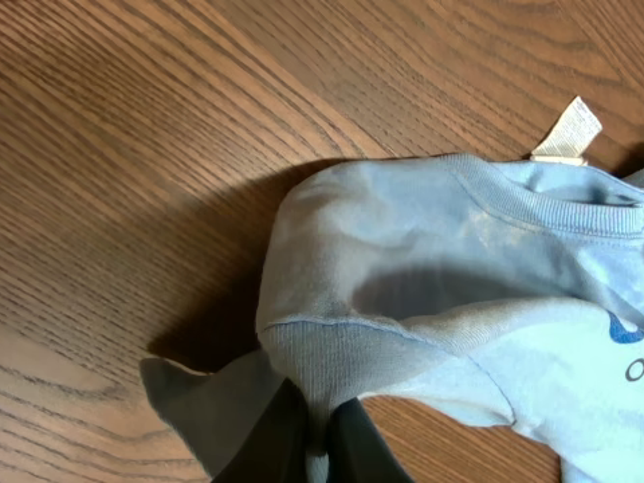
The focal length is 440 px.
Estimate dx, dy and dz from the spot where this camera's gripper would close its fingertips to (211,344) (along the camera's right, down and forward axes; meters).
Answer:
(-0.051, 0.015, 0.110)

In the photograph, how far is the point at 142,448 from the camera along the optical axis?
0.203 meters

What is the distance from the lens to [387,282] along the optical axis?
0.209 m

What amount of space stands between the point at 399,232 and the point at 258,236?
6.7 cm

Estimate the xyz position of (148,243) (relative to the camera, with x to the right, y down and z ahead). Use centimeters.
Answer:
(-7.6, 0.1, 19.0)

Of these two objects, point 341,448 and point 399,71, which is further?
point 399,71

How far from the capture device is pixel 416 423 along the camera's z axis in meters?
0.246

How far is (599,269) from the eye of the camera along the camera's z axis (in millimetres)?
241

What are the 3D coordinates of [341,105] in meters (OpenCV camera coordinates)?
(0.009, -0.064, 0.206)

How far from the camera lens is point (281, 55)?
19.5 cm

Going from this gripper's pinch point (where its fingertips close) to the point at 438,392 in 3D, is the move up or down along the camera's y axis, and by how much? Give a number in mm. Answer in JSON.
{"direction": "down", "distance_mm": 42}

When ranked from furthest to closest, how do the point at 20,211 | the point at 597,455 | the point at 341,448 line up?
the point at 597,455
the point at 20,211
the point at 341,448

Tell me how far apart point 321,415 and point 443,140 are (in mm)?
179

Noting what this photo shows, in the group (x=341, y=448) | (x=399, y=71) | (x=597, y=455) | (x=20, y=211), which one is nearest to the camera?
(x=341, y=448)

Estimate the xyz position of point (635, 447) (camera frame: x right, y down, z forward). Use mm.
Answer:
(190, 125, 262)

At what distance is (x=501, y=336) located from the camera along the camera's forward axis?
8.40 inches

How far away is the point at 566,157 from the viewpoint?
248 millimetres

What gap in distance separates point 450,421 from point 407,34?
20.9 cm

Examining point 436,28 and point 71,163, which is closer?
point 71,163

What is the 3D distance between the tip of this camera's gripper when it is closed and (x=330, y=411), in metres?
0.017

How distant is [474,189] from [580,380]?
0.124m

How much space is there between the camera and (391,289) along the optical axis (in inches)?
8.28

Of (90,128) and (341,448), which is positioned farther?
(90,128)

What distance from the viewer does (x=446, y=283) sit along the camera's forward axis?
22.0 centimetres

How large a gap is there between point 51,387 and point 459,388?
7.53 inches

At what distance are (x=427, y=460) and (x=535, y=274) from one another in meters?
0.123

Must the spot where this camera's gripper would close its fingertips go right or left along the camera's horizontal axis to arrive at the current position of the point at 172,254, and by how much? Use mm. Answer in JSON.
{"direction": "left", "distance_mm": 65}
